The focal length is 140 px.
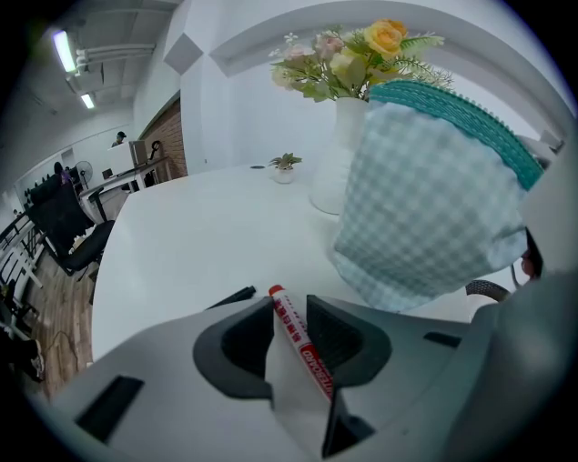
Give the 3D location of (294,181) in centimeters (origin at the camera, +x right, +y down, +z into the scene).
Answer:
(1.7, -15.7, 41.9)

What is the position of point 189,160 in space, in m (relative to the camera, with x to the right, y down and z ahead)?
(-0.822, -0.585, 0.922)

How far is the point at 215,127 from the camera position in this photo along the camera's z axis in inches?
28.58

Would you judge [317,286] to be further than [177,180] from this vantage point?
No

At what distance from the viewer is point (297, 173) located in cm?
52.0

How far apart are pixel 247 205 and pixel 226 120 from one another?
0.921 meters

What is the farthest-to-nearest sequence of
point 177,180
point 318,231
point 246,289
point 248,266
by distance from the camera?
1. point 177,180
2. point 318,231
3. point 248,266
4. point 246,289

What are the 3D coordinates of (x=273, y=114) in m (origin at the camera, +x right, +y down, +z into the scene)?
(-0.082, -0.612, 0.588)

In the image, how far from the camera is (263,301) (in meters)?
0.098

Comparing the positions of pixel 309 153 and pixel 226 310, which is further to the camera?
pixel 309 153

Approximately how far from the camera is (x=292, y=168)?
0.377 metres

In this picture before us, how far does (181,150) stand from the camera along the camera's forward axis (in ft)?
4.553

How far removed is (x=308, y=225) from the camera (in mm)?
220

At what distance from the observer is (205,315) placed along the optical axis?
68 millimetres

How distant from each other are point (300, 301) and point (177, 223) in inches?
9.28

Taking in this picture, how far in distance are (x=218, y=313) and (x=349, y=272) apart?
129mm

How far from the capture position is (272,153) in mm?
706

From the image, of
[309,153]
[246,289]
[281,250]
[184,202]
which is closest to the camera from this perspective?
[246,289]

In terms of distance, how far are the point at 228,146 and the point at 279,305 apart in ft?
3.588

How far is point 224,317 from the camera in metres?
0.067

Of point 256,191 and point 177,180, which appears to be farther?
point 177,180

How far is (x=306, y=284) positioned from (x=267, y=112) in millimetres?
846

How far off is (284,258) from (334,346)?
10.6cm
